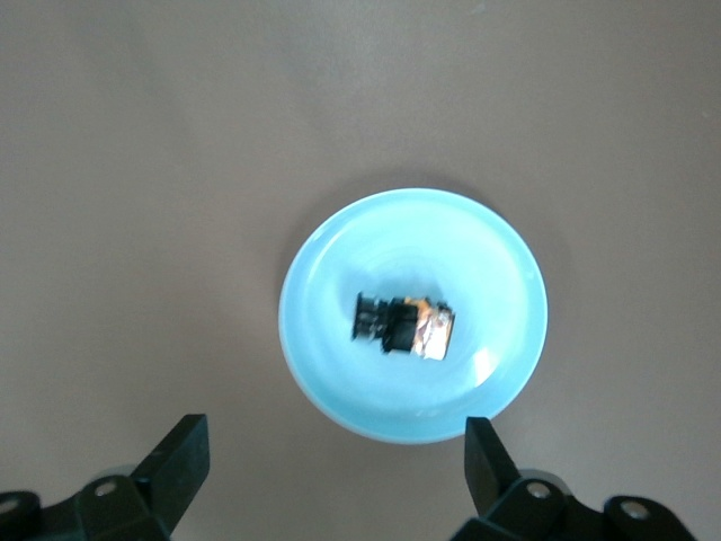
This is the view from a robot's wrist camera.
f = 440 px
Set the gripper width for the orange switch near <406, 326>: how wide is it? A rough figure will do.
4cm
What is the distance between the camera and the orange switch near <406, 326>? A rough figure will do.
30cm
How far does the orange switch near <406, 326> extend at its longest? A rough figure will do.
7cm
